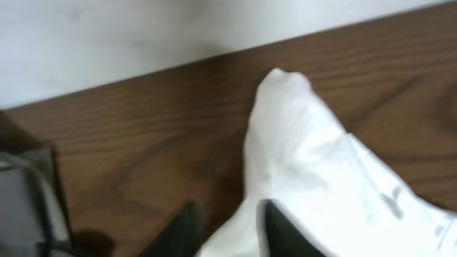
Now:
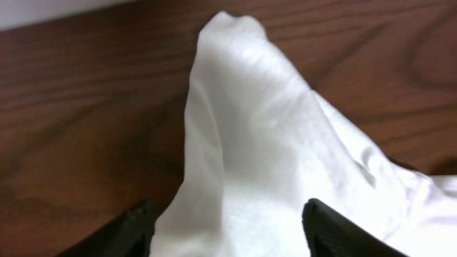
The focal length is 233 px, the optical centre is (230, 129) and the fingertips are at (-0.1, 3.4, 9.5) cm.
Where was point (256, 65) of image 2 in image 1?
[301, 112]
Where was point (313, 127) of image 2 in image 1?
[347, 165]
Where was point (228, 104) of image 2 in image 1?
[278, 142]
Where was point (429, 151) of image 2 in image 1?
out of view
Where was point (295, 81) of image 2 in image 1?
[333, 126]
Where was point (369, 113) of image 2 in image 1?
[403, 155]
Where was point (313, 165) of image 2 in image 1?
[346, 197]
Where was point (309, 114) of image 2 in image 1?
[344, 154]
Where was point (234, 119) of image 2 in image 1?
[282, 154]
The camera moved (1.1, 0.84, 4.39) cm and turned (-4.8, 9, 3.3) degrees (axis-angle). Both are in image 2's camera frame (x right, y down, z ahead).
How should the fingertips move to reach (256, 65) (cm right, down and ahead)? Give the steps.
In image 1: (301, 112)
Lens distortion: small
Corrected for the turn = (301, 112) rotated by (4.8, -9, -3.3) degrees = (261, 90)
Shift in y = 90 − 65 = 25 px
Pixels from centre = 90 − 129 = -39 px
Depth = (focal length × move down − pixels from centre × move ahead) ÷ shift = (233 × 0.84 − (-39) × 4.39) ÷ 25 = (195.72 − (-171.21)) ÷ 25 = 366.93 ÷ 25 = 14.7 cm
Right of the camera = (x − centre x) × depth ÷ focal length = (256 − 230) × 14.7 ÷ 233 = 1.6 cm
Down from the camera = (y − centre y) × depth ÷ focal length = (65 − 129) × 14.7 ÷ 233 = -4.0 cm
From the fingertips = (right, down, depth) − fingertips = (1.6, -4.0, 14.7) − (-0.1, 3.4, 9.5) = (1.7, -7.4, 5.2) cm
Between the fingers? no
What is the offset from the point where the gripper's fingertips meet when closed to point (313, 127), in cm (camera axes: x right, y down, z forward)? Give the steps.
In image 1: (347, 165)
Lens distortion: small
Corrected for the turn = (347, 165) rotated by (4.8, -9, -3.3) degrees = (305, 138)
Shift in y = 138 − 127 = 11 px
Pixels from centre = 138 − 129 = 9 px
Depth = (focal length × move down − pixels from centre × move ahead) ÷ shift = (233 × 0.84 − 9 × 4.39) ÷ 11 = (195.72 − 39.51) ÷ 11 = 156.21 ÷ 11 = 14.2 cm
Right of the camera = (x − centre x) × depth ÷ focal length = (313 − 230) × 14.2 ÷ 233 = 5.1 cm
Down from the camera = (y − centre y) × depth ÷ focal length = (127 − 129) × 14.2 ÷ 233 = -0.1 cm
From the fingertips = (right, down, depth) − fingertips = (5.1, -0.1, 14.2) − (-0.1, 3.4, 9.5) = (5.2, -3.5, 4.7) cm
Between the fingers? no
